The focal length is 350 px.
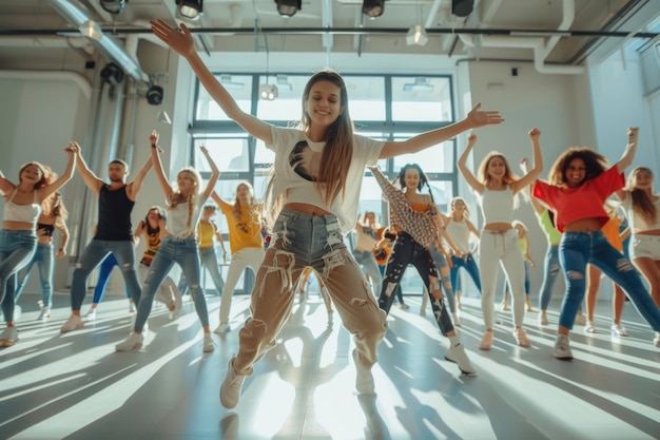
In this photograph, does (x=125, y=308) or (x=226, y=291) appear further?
(x=125, y=308)

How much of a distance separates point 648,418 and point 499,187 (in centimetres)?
177

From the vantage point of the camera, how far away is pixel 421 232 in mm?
2373

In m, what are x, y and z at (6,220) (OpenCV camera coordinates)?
(-2.61, 0.00, 2.85)

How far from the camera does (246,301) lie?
608 cm

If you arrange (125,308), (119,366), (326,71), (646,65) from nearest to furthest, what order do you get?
(326,71)
(119,366)
(125,308)
(646,65)

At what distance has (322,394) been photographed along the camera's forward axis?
163 cm

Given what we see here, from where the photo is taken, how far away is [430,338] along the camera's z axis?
115 inches

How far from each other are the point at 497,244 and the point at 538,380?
41.0 inches

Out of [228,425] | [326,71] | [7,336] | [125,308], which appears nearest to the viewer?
[228,425]

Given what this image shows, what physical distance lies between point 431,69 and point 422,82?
1.26 ft

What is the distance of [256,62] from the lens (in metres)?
8.23

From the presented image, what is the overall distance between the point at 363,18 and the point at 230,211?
5.09m

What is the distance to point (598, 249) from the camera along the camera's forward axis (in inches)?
91.0

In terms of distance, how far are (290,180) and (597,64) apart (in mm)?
8378

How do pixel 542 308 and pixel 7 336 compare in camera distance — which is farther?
pixel 542 308

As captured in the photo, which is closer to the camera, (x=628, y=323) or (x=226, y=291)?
(x=226, y=291)

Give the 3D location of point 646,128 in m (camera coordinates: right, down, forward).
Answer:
(6.01, -1.74, 6.70)

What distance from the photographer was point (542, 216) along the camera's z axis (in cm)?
349

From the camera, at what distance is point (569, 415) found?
1.41 metres

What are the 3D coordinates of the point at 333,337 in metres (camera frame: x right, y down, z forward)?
(0.03, 0.98, 2.95)

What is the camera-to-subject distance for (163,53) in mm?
7664

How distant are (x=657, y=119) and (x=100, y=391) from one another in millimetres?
9319
